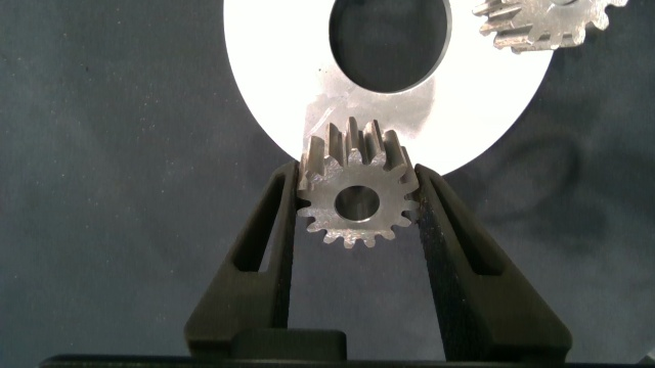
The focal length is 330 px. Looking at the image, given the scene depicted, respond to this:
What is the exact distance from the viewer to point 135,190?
0.568 feet

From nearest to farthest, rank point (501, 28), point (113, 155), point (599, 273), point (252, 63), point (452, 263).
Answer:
point (452, 263)
point (501, 28)
point (252, 63)
point (113, 155)
point (599, 273)

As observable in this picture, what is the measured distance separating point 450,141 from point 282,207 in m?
0.10

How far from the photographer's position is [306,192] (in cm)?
10.9

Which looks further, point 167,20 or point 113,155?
point 113,155

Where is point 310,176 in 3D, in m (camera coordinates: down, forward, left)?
(-0.002, 0.106, 0.005)

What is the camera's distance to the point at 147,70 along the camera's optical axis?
0.497ft

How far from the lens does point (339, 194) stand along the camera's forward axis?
0.12 meters

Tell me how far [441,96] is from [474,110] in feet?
0.06

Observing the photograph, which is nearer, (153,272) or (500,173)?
(500,173)

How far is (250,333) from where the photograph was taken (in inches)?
2.44

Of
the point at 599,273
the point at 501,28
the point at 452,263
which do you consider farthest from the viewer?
the point at 599,273

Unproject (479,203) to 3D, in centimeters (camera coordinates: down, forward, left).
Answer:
(1.1, 17.5, -8.1)

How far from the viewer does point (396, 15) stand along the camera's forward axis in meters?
0.14

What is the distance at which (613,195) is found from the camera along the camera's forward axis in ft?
0.57

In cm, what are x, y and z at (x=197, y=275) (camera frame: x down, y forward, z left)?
(5.3, 19.1, 7.5)

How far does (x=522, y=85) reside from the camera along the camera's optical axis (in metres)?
0.15

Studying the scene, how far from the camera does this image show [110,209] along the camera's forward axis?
17.7cm

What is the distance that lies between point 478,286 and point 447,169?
96 millimetres

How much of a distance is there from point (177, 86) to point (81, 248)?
4.44 inches

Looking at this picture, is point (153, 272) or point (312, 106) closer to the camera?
point (312, 106)

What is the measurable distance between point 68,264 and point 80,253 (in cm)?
1.2

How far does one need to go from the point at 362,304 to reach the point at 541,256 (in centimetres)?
10.6
